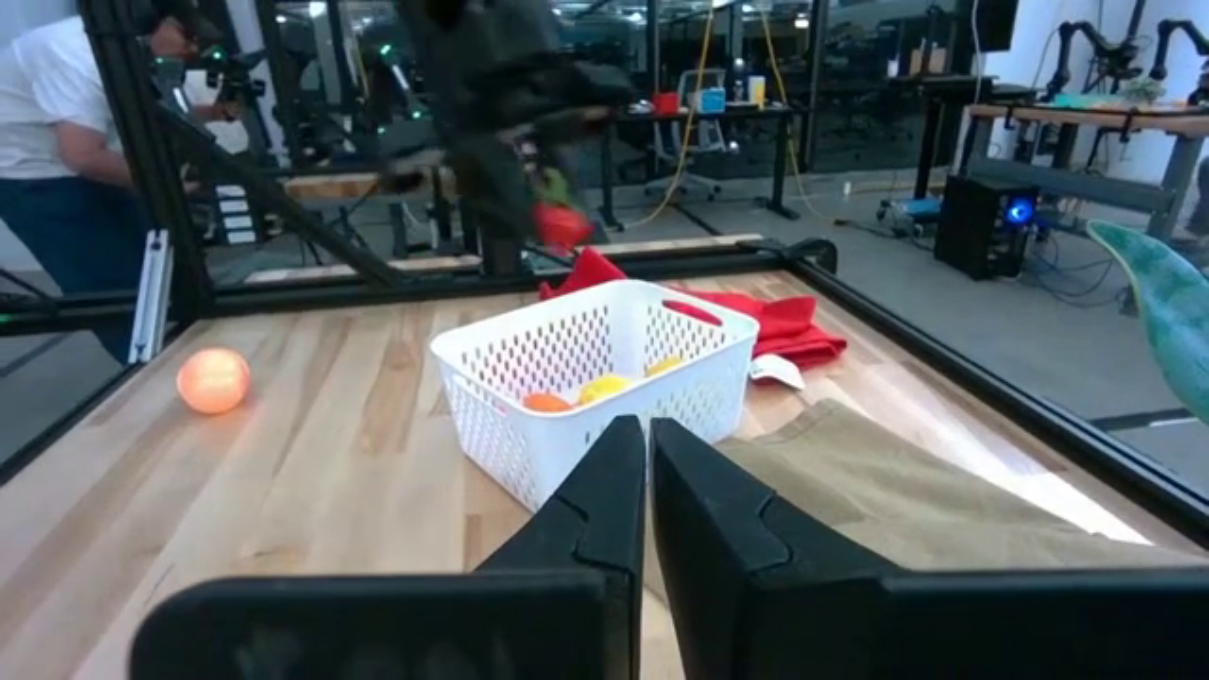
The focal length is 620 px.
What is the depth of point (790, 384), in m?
0.52
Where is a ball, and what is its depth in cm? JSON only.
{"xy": [216, 374], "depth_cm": 49.6}
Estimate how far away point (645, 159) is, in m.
4.06
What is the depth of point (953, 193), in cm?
331.0
